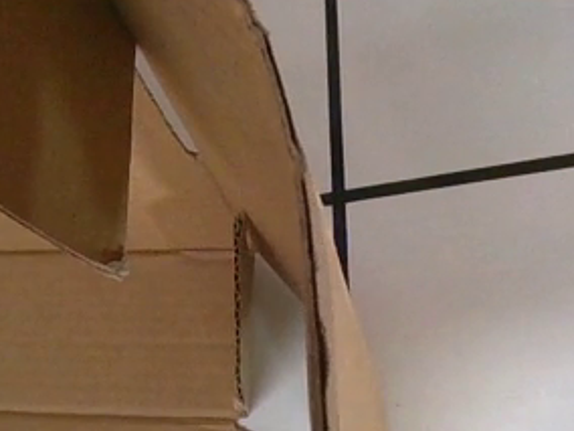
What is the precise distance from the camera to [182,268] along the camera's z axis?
0.766 feet

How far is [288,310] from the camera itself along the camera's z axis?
0.222 metres

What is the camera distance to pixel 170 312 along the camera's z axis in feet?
0.756

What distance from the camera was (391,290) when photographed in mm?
214

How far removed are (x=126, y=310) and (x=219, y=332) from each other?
30 millimetres

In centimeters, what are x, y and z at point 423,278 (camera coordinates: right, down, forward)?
(3.7, 1.7, 21.2)

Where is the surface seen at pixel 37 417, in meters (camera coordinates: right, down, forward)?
(-0.072, 0.058, 0.229)

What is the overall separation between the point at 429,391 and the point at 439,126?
0.074m

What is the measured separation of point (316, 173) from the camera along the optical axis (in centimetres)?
23.5

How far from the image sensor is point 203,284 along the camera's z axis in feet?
0.756

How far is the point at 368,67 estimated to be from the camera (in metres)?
0.241

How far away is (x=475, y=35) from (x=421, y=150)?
0.038 metres

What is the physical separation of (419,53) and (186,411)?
0.122m

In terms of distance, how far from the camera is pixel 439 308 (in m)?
0.208

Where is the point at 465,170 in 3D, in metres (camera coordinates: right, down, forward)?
(0.049, -0.012, 0.218)

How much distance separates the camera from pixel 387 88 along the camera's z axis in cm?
23.6
